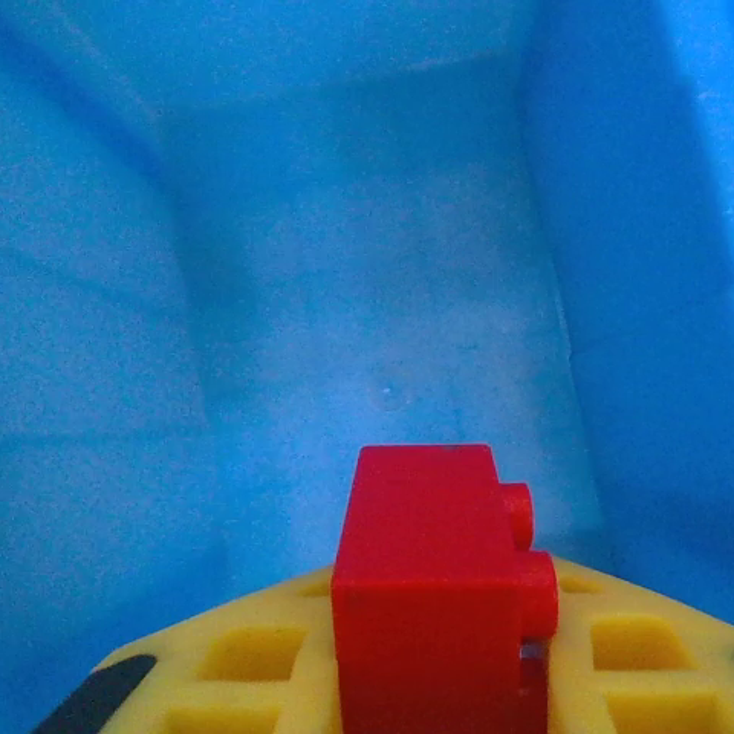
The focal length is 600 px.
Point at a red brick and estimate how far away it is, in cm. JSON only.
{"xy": [431, 591], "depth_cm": 6.0}
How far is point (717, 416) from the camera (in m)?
0.111
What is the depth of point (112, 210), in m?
0.167
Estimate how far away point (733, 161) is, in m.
0.097
